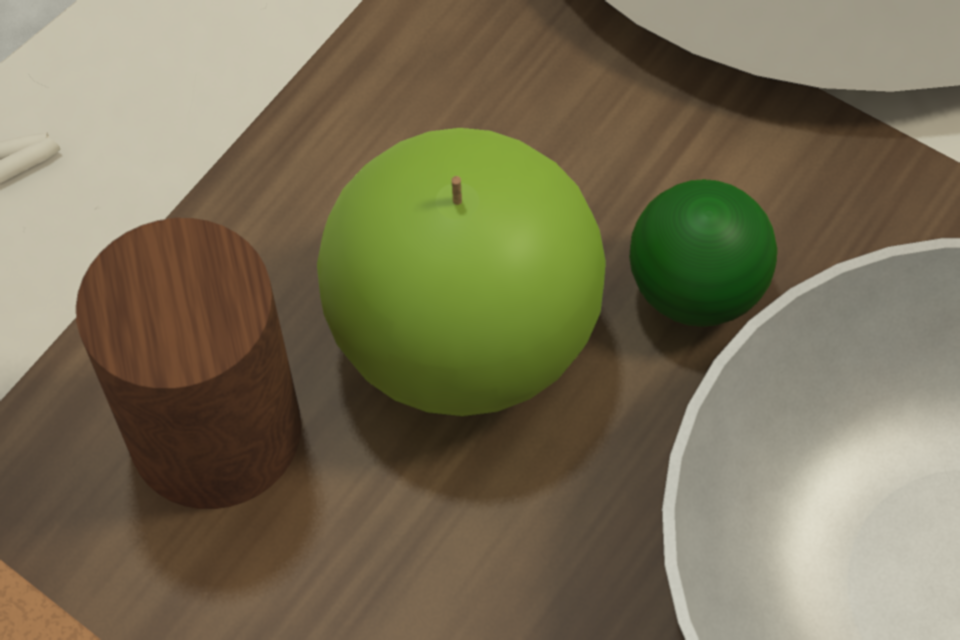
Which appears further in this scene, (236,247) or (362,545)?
(362,545)

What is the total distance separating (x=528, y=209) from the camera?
0.518m

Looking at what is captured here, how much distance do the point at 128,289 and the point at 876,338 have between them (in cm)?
20.9

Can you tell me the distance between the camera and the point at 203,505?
1.816ft

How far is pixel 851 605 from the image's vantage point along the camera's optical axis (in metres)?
0.533

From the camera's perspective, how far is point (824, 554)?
540 millimetres

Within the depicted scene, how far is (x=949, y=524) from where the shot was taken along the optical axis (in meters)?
0.544

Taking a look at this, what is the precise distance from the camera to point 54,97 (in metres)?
0.627

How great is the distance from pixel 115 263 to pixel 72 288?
0.296 ft

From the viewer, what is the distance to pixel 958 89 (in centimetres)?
62.1

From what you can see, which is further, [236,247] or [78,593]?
[78,593]

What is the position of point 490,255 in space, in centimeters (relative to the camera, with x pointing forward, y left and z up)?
(51.1, -0.3, 1.7)

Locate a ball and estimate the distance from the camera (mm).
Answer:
[703,253], 547 mm

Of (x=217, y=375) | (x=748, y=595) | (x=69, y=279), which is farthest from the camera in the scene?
(x=69, y=279)

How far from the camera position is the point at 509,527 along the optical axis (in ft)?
1.808

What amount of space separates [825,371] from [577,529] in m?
0.083

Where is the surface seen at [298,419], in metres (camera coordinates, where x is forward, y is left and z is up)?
(0.561, 0.052, -0.029)

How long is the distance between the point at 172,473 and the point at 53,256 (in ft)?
0.324
